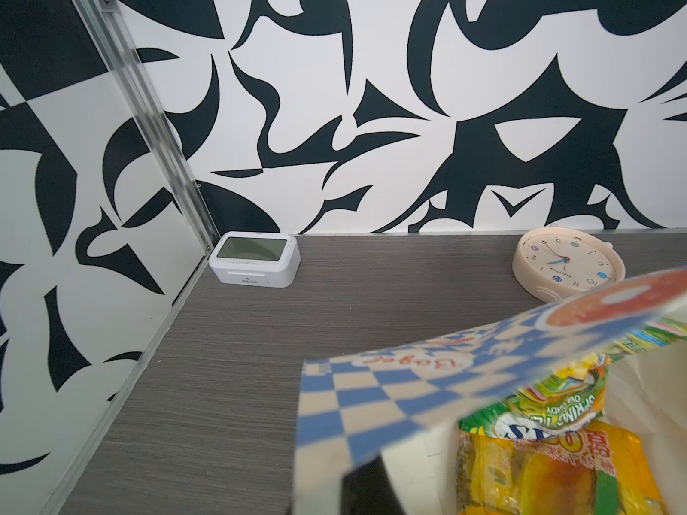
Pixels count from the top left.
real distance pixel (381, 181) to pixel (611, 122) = 34.3cm.
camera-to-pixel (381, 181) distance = 50.9cm.
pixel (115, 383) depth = 42.8cm.
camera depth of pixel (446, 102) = 42.2cm.
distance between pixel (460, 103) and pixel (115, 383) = 64.2cm.
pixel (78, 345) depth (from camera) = 37.4cm.
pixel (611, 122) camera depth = 41.7cm.
